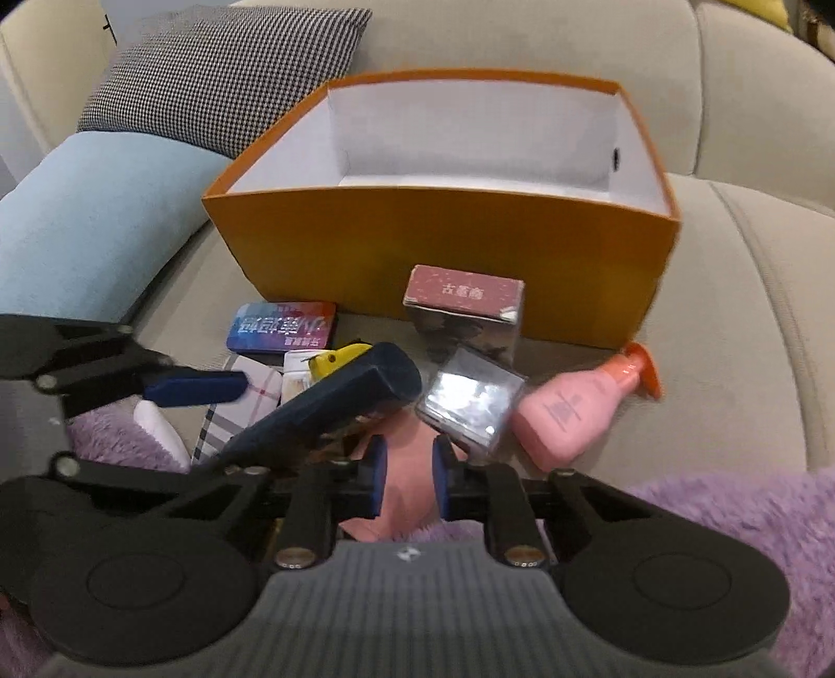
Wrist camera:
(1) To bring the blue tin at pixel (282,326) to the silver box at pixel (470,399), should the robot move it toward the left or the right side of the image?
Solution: right
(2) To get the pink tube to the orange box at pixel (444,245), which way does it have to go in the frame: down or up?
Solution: up
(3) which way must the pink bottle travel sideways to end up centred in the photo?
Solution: left
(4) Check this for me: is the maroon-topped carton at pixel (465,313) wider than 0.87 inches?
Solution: Yes.
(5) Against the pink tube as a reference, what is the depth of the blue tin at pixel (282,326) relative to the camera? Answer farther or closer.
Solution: farther
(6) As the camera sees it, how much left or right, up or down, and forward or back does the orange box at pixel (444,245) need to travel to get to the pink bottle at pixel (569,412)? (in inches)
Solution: 2.4 right, 3.5 down, 0.8 back
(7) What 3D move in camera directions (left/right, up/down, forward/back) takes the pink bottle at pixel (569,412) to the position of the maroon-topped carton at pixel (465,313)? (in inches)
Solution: 2.2 left, 1.9 up, 0.4 back
